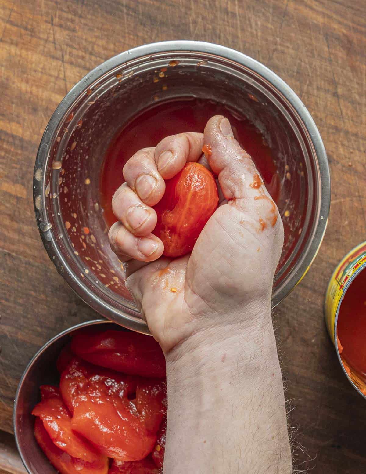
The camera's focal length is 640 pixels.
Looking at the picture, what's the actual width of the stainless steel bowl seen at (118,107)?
I'd estimate 20.1 cm.

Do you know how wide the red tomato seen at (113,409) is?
I'd say 5.6 cm.

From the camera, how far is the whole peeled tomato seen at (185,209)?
Approximately 40.0 cm.

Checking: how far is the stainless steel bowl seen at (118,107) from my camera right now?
Around 47.2 cm.

